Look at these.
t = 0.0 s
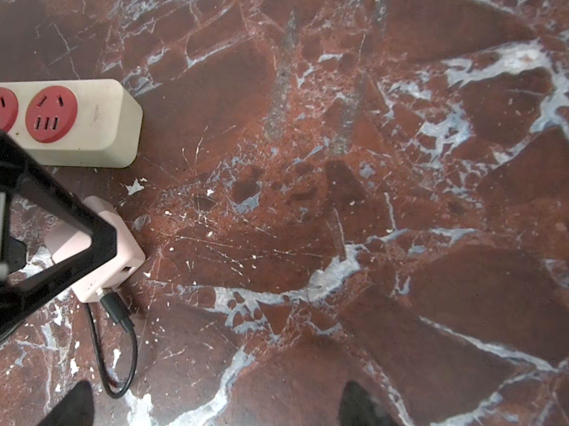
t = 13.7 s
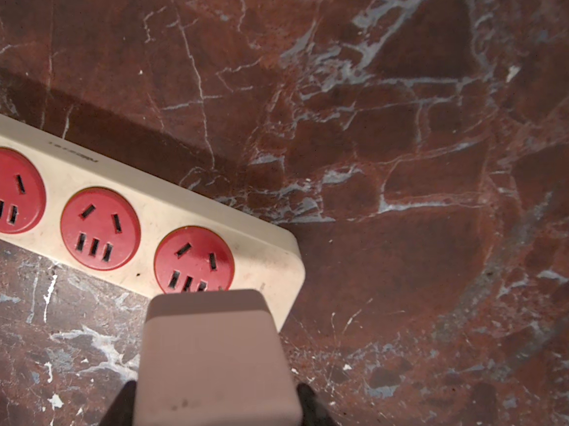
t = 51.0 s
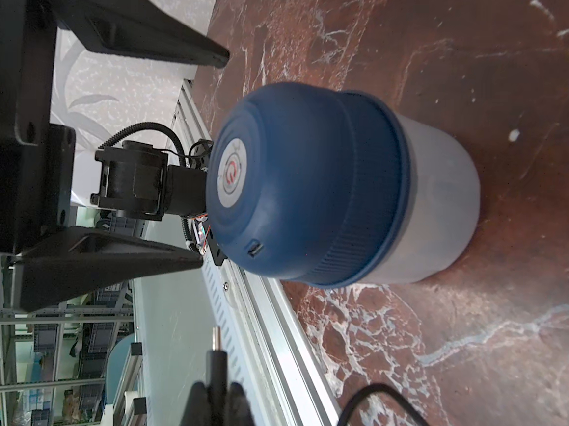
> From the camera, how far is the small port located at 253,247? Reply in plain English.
The distance between the lens and the small port located at 253,247 is 13.4cm.
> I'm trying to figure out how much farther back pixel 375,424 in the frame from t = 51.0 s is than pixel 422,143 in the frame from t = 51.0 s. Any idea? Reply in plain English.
Seen from the camera, pixel 375,424 in the frame from t = 51.0 s lies further off than pixel 422,143 in the frame from t = 51.0 s by about 5.9cm.
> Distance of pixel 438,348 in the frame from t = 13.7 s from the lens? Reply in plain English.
Looking through the camera, pixel 438,348 in the frame from t = 13.7 s is about 20.7cm away.
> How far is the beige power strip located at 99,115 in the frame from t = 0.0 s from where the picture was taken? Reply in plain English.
The beige power strip located at 99,115 in the frame from t = 0.0 s sits 18.4cm from the camera.
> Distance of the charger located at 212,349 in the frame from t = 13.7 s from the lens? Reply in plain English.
Along the camera's viewing axis, the charger located at 212,349 in the frame from t = 13.7 s is 8.9cm out.
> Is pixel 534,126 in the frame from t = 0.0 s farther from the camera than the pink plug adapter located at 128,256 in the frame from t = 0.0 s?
Yes.
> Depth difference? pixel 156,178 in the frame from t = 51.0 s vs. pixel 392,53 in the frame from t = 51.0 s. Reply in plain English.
Depth-wise, pixel 156,178 in the frame from t = 51.0 s exceeds pixel 392,53 in the frame from t = 51.0 s by 15.6cm.
